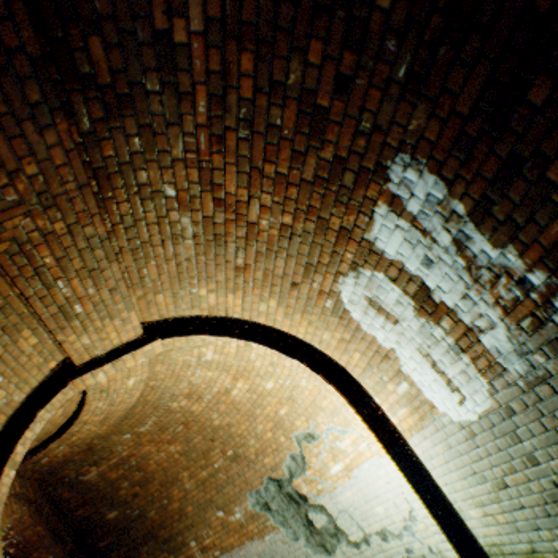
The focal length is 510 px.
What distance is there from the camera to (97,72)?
3061mm

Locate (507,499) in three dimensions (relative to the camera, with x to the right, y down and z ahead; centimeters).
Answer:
(187, 181, 405)

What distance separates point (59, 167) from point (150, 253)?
1.41m

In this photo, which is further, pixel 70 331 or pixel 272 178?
pixel 70 331

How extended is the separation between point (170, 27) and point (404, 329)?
2.76m

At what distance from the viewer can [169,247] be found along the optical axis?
4.61 m

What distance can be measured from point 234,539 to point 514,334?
6827 millimetres

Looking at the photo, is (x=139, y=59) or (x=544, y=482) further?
(x=544, y=482)

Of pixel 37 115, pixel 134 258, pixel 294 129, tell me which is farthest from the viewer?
pixel 134 258

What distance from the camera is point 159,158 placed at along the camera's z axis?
3.70 m

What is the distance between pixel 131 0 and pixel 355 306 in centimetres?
286

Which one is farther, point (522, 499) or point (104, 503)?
point (104, 503)

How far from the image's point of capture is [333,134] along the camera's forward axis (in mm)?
3330

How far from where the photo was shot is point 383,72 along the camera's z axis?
2879 mm

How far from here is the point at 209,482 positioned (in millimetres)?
8427

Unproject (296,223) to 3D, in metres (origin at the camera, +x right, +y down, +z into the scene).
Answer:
(0.13, -0.42, 4.15)

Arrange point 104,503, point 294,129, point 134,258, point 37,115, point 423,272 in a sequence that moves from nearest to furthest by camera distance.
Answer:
point 37,115
point 294,129
point 423,272
point 134,258
point 104,503

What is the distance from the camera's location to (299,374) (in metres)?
6.42

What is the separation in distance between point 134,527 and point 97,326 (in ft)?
17.3

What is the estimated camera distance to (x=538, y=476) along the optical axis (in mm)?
3604

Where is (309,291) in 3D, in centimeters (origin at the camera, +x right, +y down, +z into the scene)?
(28, 14, 487)

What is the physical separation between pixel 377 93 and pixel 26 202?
7.52 ft

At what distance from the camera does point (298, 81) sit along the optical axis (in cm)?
312
